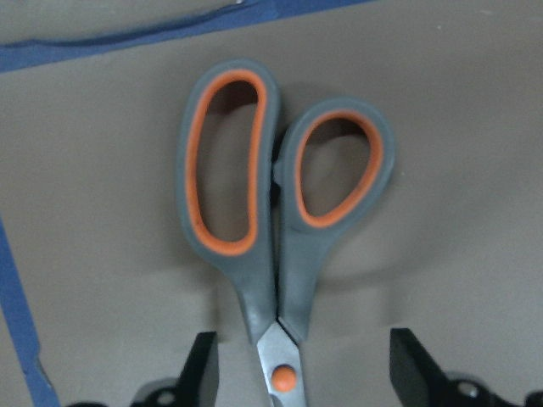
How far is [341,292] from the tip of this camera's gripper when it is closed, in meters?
0.027

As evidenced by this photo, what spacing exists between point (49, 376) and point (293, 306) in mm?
101

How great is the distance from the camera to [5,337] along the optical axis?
0.152 meters

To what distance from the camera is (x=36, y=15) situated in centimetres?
13.7

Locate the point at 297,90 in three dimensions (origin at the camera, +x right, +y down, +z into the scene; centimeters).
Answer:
(0.9, -4.3, 14.7)

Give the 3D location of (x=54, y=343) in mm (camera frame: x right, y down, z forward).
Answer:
(-85, 54, 154)

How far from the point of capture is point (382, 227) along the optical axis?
15.7 cm

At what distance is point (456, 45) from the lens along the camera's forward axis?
5.86 inches

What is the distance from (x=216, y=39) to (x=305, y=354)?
0.128 metres

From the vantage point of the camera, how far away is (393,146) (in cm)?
14.3

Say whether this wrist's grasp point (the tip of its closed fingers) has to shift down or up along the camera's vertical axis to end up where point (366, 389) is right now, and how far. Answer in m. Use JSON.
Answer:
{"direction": "down", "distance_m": 0.020}

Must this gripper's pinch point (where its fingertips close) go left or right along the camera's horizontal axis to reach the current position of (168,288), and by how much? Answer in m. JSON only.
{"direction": "left", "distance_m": 0.053}

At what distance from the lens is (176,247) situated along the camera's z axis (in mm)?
152

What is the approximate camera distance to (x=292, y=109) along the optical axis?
5.84 inches

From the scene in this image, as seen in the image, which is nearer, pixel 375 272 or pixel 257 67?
pixel 257 67

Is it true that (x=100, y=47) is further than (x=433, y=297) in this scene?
No

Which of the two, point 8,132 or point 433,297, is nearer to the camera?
point 8,132

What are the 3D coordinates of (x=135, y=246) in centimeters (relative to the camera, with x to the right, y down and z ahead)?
(-5.3, 1.6, 15.1)

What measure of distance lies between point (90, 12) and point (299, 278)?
12.1 centimetres

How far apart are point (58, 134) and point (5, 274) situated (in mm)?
57

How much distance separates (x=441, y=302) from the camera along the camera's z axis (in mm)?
163

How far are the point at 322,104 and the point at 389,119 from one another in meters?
0.029

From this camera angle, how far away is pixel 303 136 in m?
0.141

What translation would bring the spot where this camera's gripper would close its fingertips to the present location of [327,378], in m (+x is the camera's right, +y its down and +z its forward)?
(0.011, 0.015, 0.004)

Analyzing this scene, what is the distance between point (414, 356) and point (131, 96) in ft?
0.436
